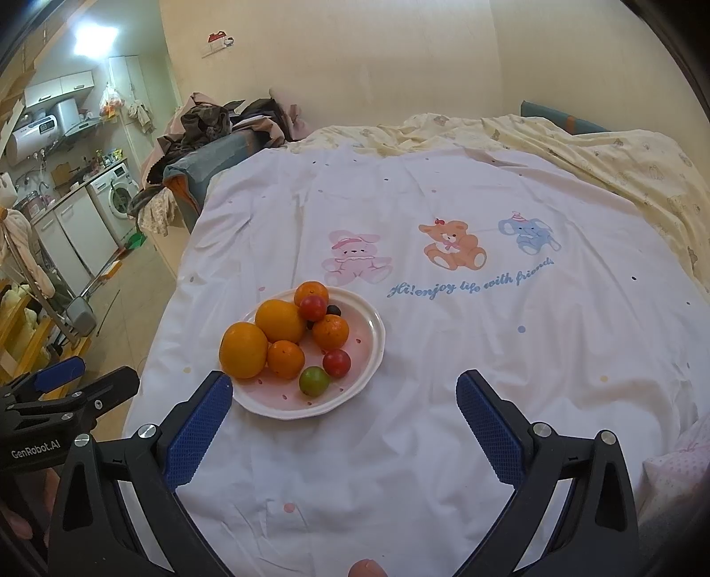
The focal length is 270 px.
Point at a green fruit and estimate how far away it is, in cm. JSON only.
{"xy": [314, 381], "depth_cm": 27.2}
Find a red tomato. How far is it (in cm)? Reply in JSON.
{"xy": [336, 361], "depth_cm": 28.7}
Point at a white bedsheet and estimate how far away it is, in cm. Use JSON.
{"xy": [417, 497], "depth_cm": 17.3}
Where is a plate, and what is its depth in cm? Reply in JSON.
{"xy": [267, 395], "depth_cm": 28.5}
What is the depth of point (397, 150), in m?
0.853
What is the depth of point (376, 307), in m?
0.352
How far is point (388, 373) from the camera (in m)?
0.281
